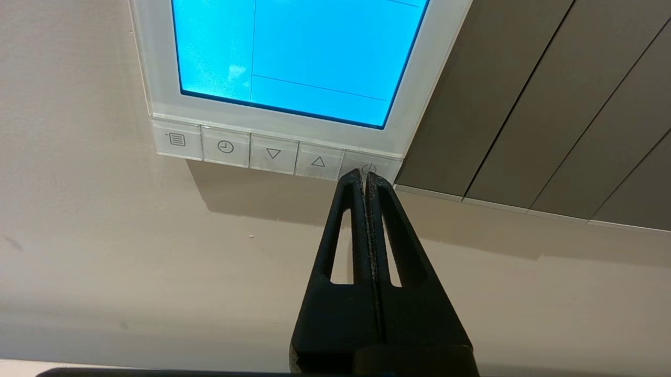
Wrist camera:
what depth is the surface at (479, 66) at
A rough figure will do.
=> about 10 cm
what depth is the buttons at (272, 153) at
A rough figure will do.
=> about 12 cm
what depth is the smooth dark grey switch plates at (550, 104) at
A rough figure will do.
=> about 11 cm
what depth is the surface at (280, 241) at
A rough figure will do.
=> about 17 cm
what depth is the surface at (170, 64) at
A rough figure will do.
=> about 10 cm
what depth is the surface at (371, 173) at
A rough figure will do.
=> about 12 cm
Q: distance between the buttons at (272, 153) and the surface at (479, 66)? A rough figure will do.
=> about 7 cm
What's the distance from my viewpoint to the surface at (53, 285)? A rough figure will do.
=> about 20 cm
